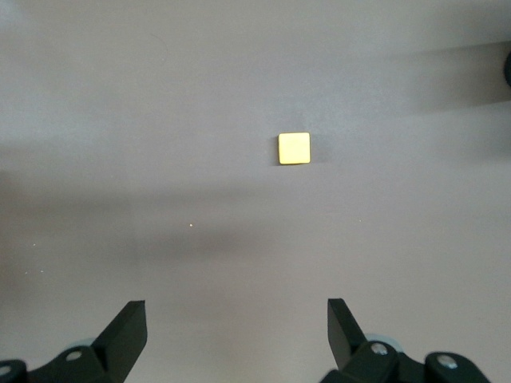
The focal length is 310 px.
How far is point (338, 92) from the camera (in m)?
0.535
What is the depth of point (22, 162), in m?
0.574
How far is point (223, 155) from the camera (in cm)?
55.9
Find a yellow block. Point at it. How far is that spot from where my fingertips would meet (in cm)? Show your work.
Where the fingertips would meet: pixel (237, 305), depth ≈ 16.4 cm
Yellow block: pixel (293, 144), depth ≈ 50.0 cm
Ahead = object depth - fingertip depth = 50.0 - 16.4 = 33.6 cm
Right of the fingertips ≈ 6.9 cm
Down from the fingertips ≈ -13.9 cm
Distance = √(ahead² + right² + down²) = √(33.6² + 6.9² + (-13.9)²) = 37.0 cm
